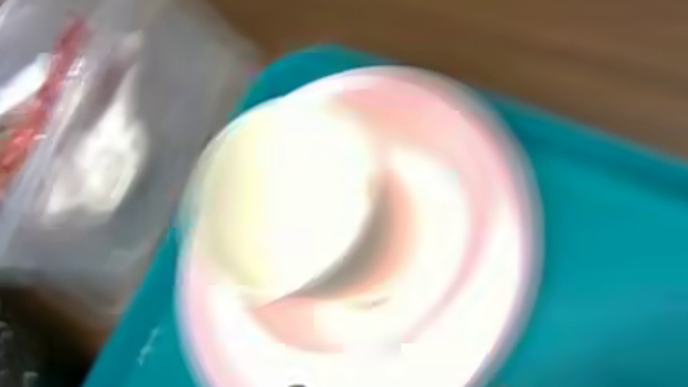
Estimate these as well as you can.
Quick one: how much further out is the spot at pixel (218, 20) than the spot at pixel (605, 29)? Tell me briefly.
Roughly 14.6 cm.
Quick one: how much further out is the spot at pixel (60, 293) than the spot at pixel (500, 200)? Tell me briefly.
Roughly 15.2 cm.
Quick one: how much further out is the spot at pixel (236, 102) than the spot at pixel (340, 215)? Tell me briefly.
Roughly 16.5 cm.
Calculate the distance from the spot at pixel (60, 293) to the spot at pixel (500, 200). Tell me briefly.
roughly 30.4 cm
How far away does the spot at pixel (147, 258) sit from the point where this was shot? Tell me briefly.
Looks like 37.2 cm.
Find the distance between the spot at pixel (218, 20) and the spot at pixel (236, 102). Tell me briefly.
It comes to 8.8 cm.
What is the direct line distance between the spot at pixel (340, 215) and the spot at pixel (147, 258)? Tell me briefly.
20.6 cm
